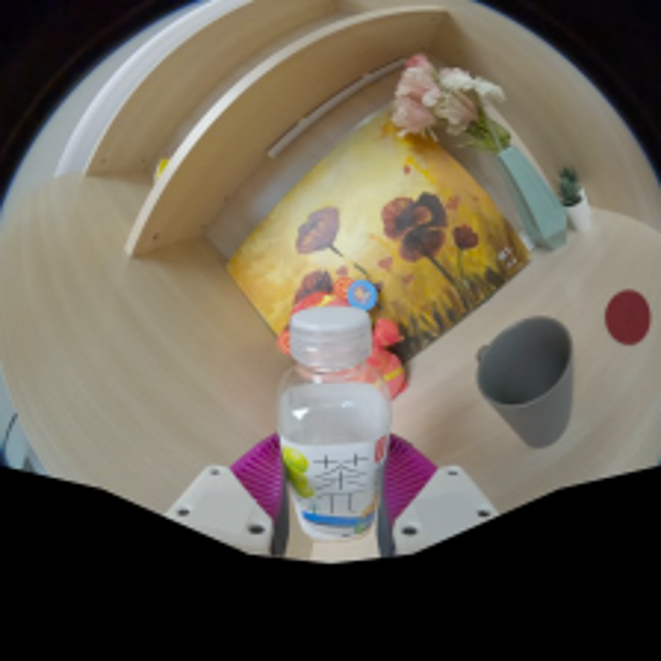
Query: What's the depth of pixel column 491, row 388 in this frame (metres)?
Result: 0.182
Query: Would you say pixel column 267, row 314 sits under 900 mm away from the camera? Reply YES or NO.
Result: YES
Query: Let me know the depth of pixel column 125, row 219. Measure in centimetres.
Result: 34.2
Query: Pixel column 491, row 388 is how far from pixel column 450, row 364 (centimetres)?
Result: 20.4
